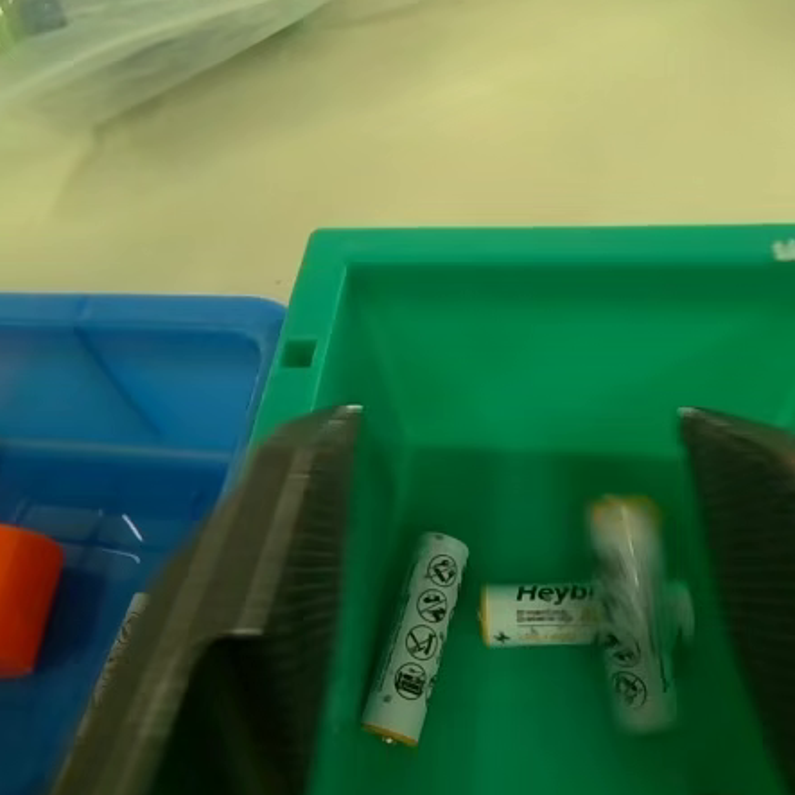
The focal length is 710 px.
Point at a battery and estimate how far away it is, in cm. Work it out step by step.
Position in the image: (404, 682)
Endpoints: (387, 739), (444, 536)
Size in pixels = √((444 − 387)² + (739 − 536)²) = 211 px
Actual size ≈ 5.0 cm
Depth = focal length × actual size / size in pixels = 710 × 5.0 / 211 = 16.8 cm
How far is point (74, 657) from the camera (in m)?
0.194
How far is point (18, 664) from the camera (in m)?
0.186
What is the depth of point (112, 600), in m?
0.202
